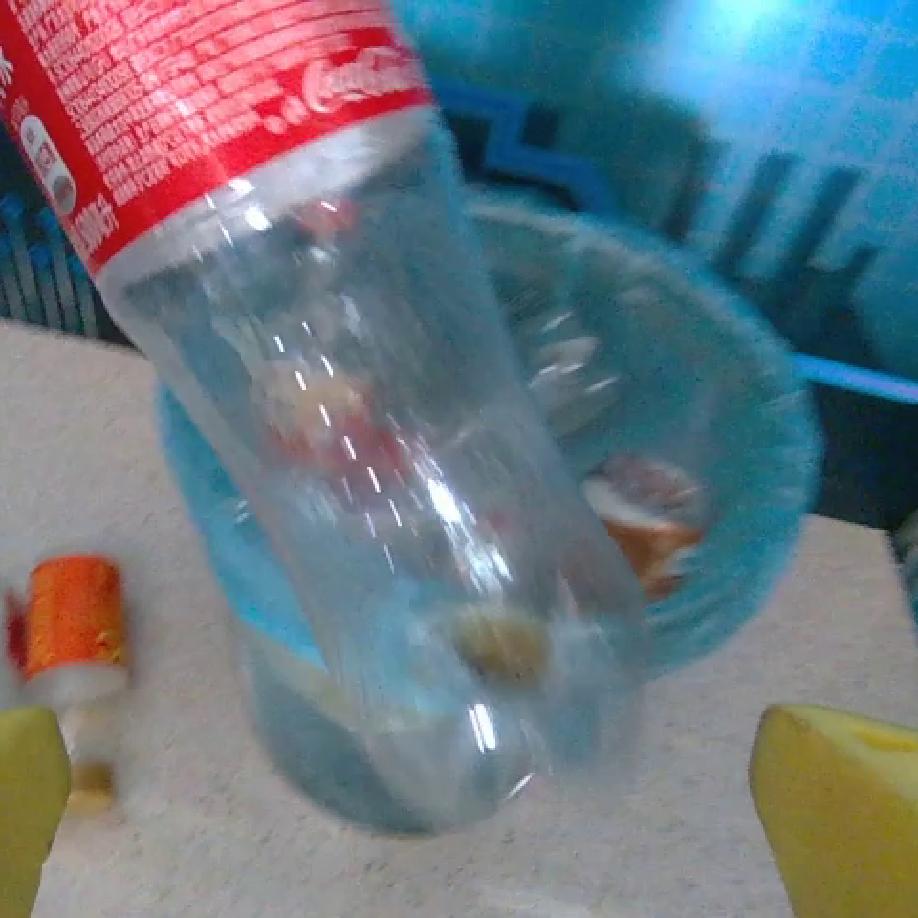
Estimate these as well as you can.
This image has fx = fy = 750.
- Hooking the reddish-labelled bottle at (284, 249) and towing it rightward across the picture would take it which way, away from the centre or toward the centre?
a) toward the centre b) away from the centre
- a) toward the centre
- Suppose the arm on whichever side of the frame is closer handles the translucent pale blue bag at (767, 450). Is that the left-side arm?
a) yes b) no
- b) no
